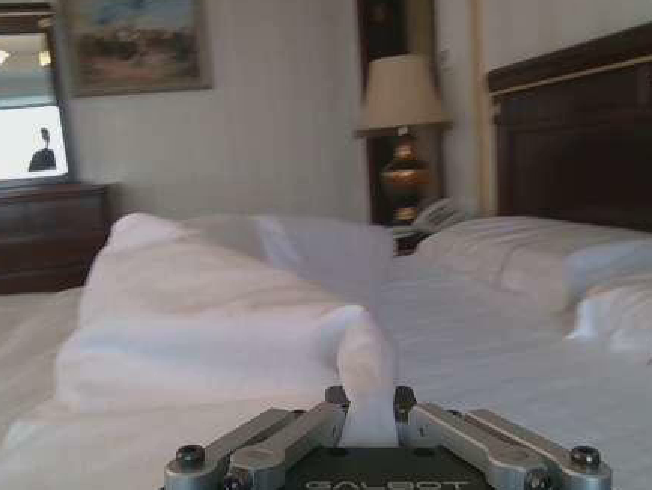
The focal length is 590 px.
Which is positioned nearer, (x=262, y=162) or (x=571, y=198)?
(x=571, y=198)

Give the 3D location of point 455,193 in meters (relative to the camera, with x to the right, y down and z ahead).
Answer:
(0.586, -0.230, 2.668)

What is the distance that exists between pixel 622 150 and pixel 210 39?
8.827 ft

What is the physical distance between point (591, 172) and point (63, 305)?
147.8 cm

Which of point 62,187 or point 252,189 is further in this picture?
point 252,189

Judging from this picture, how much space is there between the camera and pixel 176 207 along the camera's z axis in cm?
367.6

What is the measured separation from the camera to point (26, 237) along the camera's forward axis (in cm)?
302.7

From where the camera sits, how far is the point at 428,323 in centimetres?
123.8

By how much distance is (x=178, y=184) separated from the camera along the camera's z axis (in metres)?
3.65

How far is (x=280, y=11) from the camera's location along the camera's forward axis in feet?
12.03

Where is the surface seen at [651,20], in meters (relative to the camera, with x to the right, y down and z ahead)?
(0.826, -0.570, 1.484)

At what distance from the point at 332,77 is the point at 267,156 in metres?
0.65

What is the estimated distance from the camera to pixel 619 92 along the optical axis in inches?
61.36

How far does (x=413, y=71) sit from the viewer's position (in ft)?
8.15

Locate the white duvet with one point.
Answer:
(226, 323)

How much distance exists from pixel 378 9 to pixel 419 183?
5.243ft

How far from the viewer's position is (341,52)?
12.426ft

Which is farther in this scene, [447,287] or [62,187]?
[62,187]
